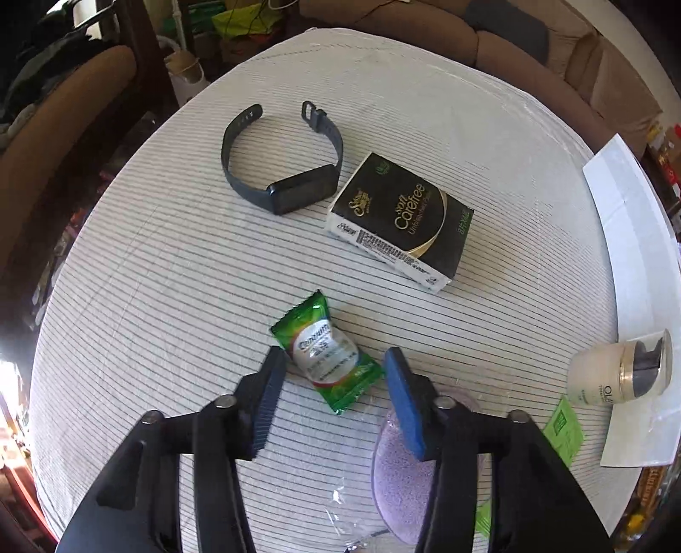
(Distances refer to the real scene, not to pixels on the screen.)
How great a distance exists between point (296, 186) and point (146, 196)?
0.388 ft

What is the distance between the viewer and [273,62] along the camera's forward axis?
0.219m

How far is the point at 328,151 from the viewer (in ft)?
0.570

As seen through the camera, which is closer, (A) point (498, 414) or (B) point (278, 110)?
(A) point (498, 414)

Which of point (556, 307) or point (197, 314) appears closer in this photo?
point (197, 314)

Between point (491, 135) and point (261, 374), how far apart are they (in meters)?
0.304

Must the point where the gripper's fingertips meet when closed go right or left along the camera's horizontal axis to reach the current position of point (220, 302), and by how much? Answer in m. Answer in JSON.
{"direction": "left", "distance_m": 0.061}

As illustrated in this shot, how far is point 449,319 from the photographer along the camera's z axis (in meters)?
0.143

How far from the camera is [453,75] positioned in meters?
0.255

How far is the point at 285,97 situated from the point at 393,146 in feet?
0.364

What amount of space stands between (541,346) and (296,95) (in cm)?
29.3

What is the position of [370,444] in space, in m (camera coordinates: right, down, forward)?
(0.019, 0.084, 0.116)

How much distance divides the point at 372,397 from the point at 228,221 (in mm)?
130

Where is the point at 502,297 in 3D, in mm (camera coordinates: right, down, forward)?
(113, 10, 151)

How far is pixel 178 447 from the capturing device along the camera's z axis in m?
0.061

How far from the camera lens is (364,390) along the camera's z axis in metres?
0.125

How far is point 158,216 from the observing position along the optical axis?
0.144m

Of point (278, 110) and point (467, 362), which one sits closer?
point (467, 362)

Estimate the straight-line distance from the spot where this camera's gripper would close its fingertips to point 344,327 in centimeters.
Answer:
1.3

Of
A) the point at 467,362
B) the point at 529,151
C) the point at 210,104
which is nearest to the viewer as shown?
the point at 467,362

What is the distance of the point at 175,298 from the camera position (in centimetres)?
12.9

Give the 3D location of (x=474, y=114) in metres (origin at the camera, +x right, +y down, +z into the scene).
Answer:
(0.160, -0.193, 0.224)

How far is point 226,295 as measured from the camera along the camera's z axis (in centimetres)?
13.4

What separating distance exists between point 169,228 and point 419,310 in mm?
162

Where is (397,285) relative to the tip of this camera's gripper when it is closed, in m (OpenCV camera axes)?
(0.036, -0.033, 0.015)

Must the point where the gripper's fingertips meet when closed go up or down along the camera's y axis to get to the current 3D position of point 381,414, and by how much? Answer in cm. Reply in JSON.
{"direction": "down", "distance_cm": 3.3}

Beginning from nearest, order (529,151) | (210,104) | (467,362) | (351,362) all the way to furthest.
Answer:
(351,362) → (467,362) → (210,104) → (529,151)
